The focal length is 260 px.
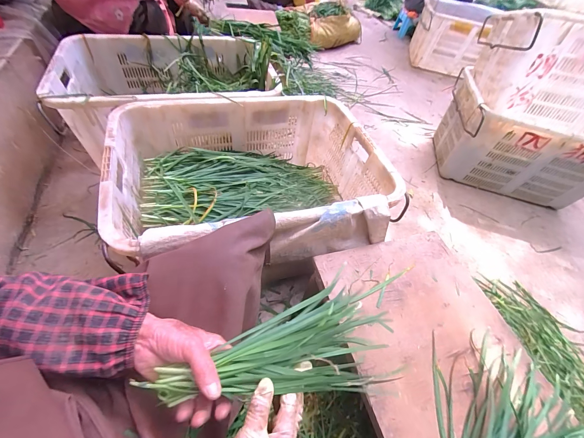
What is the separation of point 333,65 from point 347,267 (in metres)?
1.77

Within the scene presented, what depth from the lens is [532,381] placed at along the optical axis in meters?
0.49

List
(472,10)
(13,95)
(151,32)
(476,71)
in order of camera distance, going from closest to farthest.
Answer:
(13,95), (151,32), (476,71), (472,10)

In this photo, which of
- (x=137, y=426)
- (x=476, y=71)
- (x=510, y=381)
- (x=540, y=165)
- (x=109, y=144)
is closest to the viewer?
(x=137, y=426)

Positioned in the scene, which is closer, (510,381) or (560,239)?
(510,381)

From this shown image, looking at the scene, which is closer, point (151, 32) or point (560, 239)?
point (151, 32)

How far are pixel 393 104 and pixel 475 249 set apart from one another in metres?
1.03

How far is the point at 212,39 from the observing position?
3.265ft

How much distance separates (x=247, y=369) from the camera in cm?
32.1

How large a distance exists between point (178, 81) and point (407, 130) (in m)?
1.21

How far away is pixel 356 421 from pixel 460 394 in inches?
10.78

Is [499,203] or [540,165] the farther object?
[499,203]

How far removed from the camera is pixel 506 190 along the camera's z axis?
1175 millimetres

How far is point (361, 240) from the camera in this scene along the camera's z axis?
650 mm

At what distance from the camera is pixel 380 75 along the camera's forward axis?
6.252 feet

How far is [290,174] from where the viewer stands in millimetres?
934

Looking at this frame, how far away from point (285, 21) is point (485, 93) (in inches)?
54.14

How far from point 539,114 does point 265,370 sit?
1.25 meters

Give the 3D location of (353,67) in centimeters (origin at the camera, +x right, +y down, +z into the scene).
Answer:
(45.3, -111.3, 191.3)

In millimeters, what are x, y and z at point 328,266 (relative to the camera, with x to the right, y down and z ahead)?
(81, 106, 581)

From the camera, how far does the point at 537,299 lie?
90.2cm

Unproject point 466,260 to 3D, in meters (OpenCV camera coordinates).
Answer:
(0.657, 0.156, 0.980)

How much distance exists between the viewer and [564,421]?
0.45 meters
